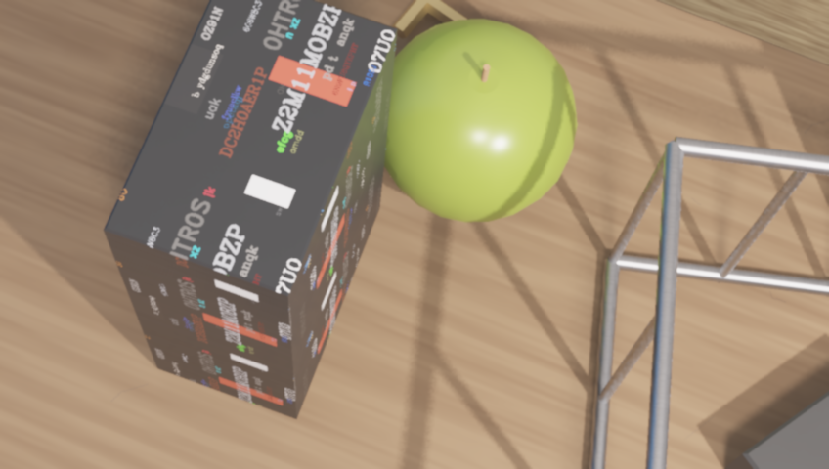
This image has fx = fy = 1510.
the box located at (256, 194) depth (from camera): 18.2 in.
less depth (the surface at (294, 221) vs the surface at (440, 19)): The surface at (294, 221).
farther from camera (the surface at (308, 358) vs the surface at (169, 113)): The surface at (308, 358).
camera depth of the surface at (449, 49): 22.9 in.
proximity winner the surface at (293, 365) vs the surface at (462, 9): The surface at (293, 365).
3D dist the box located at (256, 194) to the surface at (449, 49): 5.8 in.
